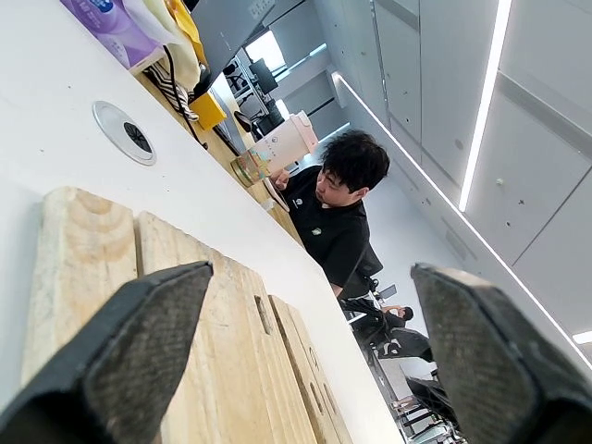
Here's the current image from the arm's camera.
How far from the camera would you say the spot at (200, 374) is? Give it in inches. It's roughly 5.6 in from the lens.
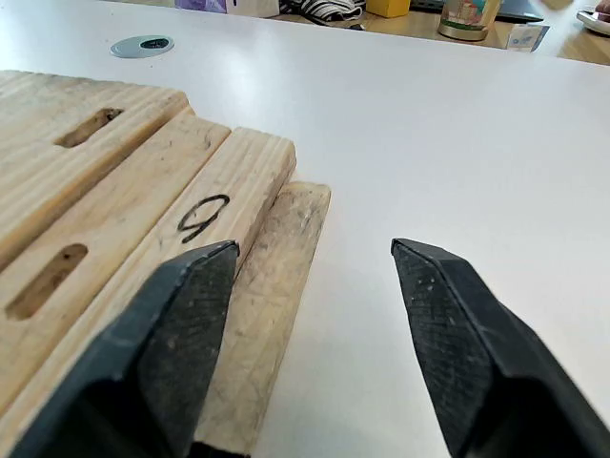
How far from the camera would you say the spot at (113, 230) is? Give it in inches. It's roughly 4.4 in from the lens.
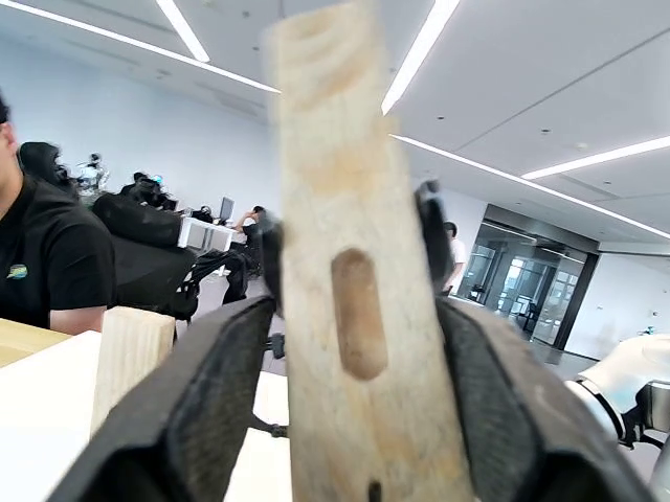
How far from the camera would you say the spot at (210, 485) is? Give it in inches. It's roughly 2.5 in from the lens.
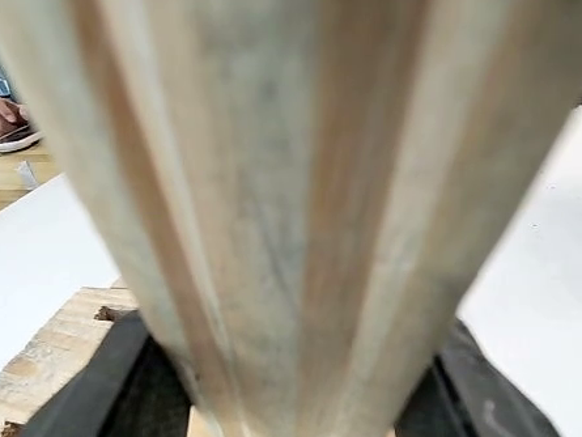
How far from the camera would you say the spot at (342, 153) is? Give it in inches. It's roughly 1.8 in from the lens.
